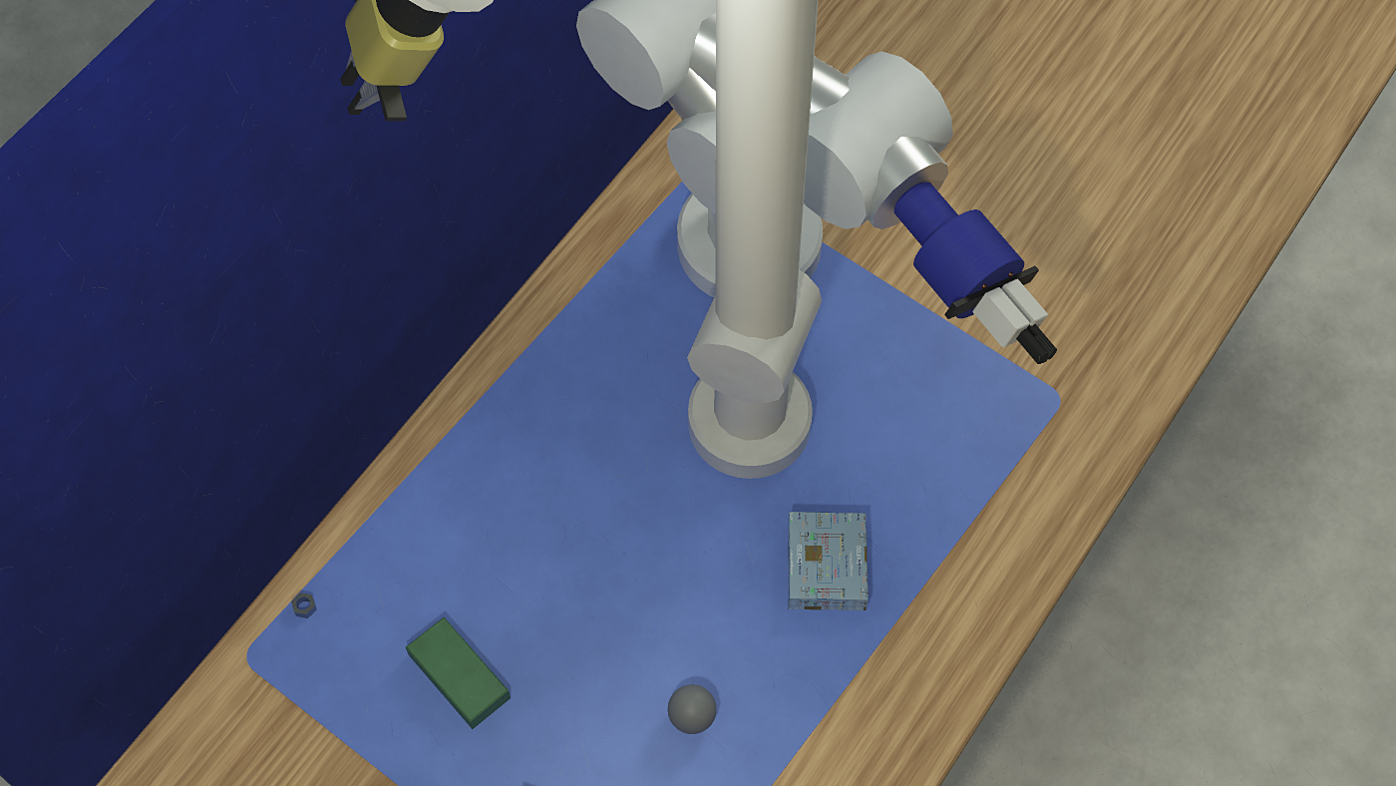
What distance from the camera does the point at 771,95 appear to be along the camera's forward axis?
1302 mm

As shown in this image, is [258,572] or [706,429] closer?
[706,429]

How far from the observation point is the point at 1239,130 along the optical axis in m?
1.973

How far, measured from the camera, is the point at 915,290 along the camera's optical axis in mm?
1879

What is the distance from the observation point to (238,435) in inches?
84.55

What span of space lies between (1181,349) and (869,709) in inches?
19.15

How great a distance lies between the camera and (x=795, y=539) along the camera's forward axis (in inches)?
67.69

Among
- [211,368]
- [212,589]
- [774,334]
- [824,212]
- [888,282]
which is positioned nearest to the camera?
[774,334]

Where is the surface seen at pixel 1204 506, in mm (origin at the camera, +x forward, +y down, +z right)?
(2494, 149, 666)

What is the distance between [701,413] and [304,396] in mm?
662

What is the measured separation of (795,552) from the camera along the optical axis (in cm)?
171.3

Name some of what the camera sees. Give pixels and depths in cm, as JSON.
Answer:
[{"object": "block", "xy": [458, 672], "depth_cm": 166.2}, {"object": "nut", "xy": [303, 598], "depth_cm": 171.3}]

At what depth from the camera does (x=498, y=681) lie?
1.659m

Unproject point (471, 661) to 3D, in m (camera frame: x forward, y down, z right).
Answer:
(1.667, 0.236, -0.200)

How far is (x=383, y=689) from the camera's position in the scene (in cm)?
167.9

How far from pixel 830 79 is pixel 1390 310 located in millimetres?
1292

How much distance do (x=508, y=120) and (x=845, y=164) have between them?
789 millimetres
